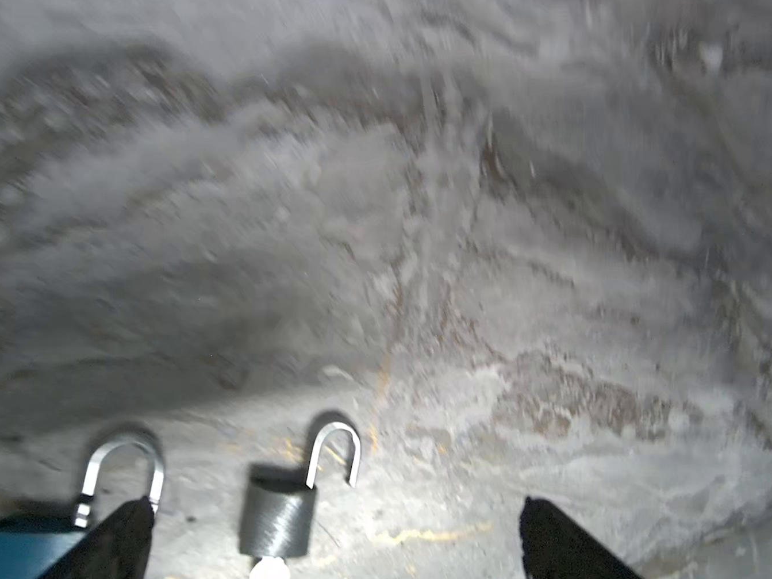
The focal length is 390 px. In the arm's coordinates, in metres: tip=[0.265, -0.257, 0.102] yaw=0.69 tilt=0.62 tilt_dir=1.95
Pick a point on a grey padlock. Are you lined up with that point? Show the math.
Grey padlock: at (278, 518)
Spot straight below the gripper: (291, 447)
Error right in the picture ~ -0.006 m
Error up in the picture ~ -0.030 m
Picture right, in the arm's axes = (cos(yaw), sin(yaw)) = (cos(0.69), sin(0.69)) = (0.771, 0.637)
Picture up, in the arm's axes = (-sin(yaw), cos(yaw)) = (-0.637, 0.771)
Move = error right * picture right + error up * picture up = -0.006 * (0.771, 0.637) + (-0.030) * (-0.637, 0.771) = (0.014, -0.027) m
Target = tip + move = (0.265, -0.257) + (0.014, -0.027) = (0.279, -0.284) m
Distance to move = sqrt(0.014**2 + (-0.027)**2) = 0.030 m
Lined up (within 0.02 m)? 0.030 >= 0.02, so no
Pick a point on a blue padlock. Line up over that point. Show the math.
Blue padlock: at (19, 549)
Spot straight below the gripper: (291, 447)
Error right in the picture ~ -0.105 m
Error up in the picture ~ -0.028 m
Picture right, in the arm's axes = (cos(yaw), sin(yaw)) = (cos(0.69), sin(0.69)) = (0.771, 0.637)
Picture up, in the arm's axes = (-sin(yaw), cos(yaw)) = (-0.637, 0.771)
Move = error right * picture right + error up * picture up = -0.105 * (0.771, 0.637) + (-0.028) * (-0.637, 0.771) = (-0.063, -0.088) m
Target = tip + move = (0.265, -0.257) + (-0.063, -0.088) = (0.202, -0.345) m
Distance to move = sqrt((-0.063)**2 + (-0.088)**2) = 0.108 m
Lined up already (within 0.02 m)? 0.108 >= 0.02, so no
